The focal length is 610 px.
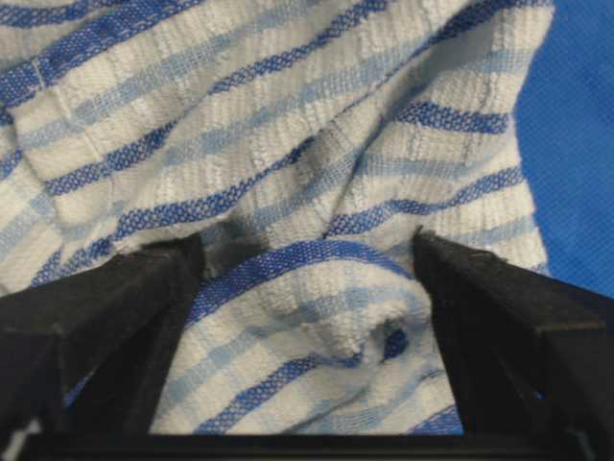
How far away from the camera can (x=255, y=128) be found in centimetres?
13.5

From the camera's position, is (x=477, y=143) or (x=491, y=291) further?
(x=477, y=143)

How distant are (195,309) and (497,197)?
80 millimetres

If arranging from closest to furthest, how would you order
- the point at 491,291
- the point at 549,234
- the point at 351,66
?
1. the point at 491,291
2. the point at 351,66
3. the point at 549,234

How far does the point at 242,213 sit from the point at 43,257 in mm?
49

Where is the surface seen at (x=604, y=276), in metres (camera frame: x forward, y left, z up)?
(0.154, -0.078, -0.013)

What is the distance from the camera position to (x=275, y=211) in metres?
0.14

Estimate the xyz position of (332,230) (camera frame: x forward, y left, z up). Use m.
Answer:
(0.143, -0.009, -0.001)

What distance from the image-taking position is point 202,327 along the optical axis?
14.7 centimetres

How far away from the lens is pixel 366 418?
156 millimetres

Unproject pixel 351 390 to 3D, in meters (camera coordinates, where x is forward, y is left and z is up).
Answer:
(0.152, -0.014, -0.041)

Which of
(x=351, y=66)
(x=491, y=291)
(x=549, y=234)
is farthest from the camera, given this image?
(x=549, y=234)

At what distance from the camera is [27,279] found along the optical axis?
0.480ft

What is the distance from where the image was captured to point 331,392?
0.498 feet

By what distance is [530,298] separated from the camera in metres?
0.10

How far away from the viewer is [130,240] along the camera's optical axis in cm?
13.7

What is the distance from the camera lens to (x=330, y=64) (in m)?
0.13

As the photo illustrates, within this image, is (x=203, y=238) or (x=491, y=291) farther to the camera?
(x=203, y=238)

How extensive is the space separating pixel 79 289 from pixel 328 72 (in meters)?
0.07

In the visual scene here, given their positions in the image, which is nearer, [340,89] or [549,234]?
[340,89]

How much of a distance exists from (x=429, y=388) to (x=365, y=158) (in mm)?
63

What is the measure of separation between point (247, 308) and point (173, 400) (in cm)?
3.0

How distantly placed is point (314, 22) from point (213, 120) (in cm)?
3.1
